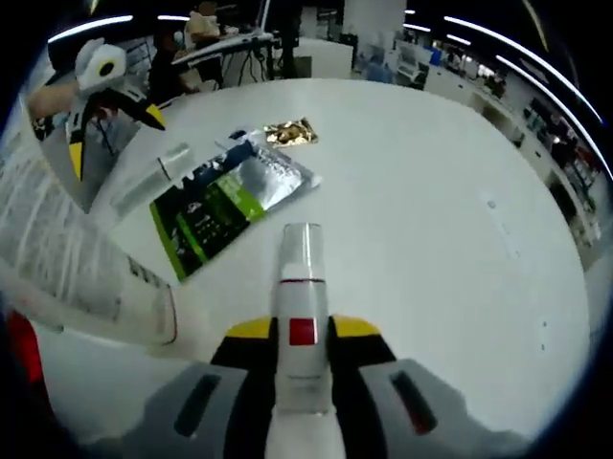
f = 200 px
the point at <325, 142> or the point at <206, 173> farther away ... the point at <325, 142>
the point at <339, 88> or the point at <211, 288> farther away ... the point at <339, 88>
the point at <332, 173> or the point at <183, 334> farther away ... the point at <332, 173>
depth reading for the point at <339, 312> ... 126 mm
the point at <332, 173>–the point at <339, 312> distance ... 137 mm
